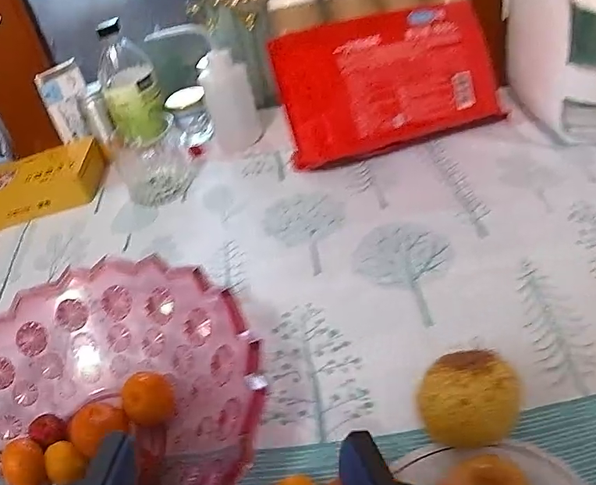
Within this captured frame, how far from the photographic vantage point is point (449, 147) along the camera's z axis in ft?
1.852

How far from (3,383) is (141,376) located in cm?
13.6

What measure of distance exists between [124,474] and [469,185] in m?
0.483

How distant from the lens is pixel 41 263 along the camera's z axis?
1.660 feet

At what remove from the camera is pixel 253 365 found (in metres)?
0.290

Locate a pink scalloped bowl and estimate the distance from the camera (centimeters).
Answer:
(79,326), 37.6 centimeters

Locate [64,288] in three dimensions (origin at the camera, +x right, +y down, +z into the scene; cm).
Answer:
(-20.2, 3.6, 37.8)

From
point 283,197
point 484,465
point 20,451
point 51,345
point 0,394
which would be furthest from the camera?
point 283,197

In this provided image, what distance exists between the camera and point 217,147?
0.629 meters

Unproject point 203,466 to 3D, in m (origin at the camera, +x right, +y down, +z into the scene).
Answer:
(-0.058, 0.141, 0.275)

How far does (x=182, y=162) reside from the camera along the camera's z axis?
0.549 meters

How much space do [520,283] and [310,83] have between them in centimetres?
29.1

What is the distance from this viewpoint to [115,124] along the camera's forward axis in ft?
2.016

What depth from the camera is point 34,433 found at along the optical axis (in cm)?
30.6

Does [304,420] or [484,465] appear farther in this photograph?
[304,420]

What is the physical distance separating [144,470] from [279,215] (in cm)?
29.3

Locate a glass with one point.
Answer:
(157, 170)

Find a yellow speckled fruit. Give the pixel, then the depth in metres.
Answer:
(466, 397), 0.267 metres

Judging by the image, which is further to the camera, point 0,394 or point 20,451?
point 0,394

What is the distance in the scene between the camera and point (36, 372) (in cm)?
35.6
